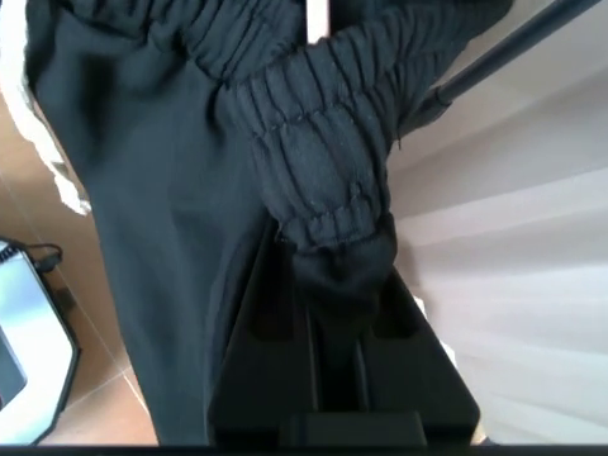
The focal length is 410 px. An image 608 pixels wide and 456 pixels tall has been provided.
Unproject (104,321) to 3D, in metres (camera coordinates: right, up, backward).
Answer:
(-0.538, -0.252, -1.067)

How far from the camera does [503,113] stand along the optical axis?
76.2cm

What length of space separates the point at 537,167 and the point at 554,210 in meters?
0.087

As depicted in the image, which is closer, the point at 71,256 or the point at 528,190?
the point at 528,190

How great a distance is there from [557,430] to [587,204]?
0.650 meters

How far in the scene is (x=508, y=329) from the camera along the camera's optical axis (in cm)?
102.3

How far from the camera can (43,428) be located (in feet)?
2.431

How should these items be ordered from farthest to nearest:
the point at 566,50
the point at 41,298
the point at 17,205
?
the point at 17,205 > the point at 41,298 > the point at 566,50

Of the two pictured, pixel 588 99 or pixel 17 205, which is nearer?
pixel 588 99

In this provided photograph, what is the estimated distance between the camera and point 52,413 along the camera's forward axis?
75.0cm

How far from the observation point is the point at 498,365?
3.712ft

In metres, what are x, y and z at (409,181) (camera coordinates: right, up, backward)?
(0.277, 0.121, -1.086)

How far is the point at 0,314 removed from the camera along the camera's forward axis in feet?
2.463

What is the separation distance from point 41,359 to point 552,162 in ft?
3.379

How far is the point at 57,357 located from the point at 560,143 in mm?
1012

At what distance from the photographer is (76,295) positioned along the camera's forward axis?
3.424 feet

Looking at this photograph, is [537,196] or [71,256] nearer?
[537,196]

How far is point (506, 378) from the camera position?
112.3 centimetres

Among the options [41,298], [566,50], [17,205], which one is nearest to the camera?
[566,50]

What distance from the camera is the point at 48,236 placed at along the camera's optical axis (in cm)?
104.0

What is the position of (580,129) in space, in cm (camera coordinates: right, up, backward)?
(44.6, 15.8, -67.1)

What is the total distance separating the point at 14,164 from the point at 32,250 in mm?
353

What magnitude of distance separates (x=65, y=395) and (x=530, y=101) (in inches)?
39.91
